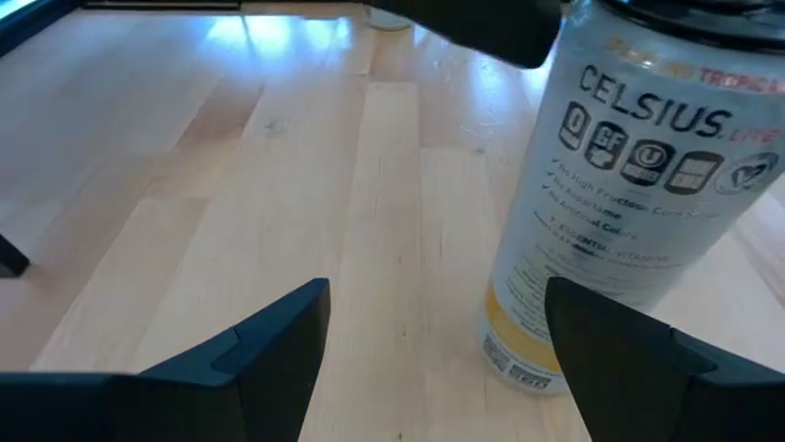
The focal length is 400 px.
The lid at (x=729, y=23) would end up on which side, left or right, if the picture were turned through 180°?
left

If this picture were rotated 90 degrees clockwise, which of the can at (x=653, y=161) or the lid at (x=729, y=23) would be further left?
the can

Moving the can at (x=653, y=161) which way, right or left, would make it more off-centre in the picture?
right

